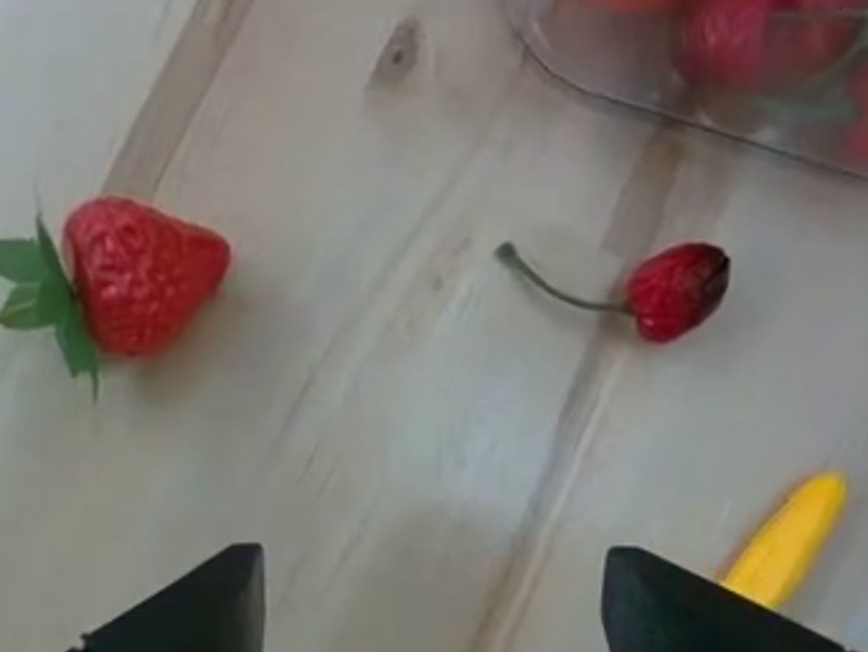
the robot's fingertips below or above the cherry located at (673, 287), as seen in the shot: below
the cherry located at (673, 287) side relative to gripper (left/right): right
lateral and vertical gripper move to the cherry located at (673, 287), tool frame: right by 2 in, then up by 1 in
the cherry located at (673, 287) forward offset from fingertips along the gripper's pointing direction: 3 in
